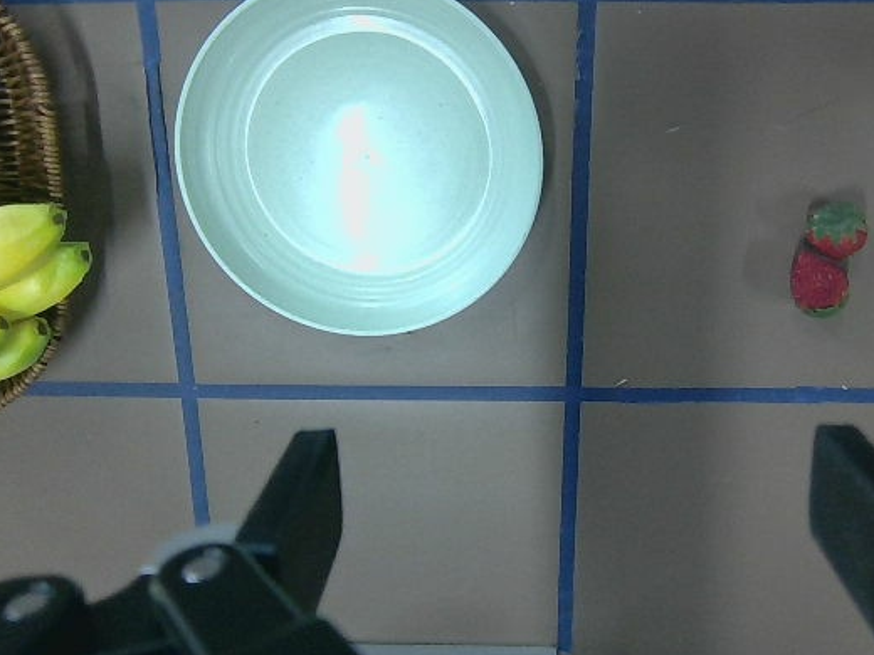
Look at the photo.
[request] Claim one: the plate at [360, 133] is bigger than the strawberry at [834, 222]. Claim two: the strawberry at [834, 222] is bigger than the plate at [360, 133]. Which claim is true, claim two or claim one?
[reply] claim one
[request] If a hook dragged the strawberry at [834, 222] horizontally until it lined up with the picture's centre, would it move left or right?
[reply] left
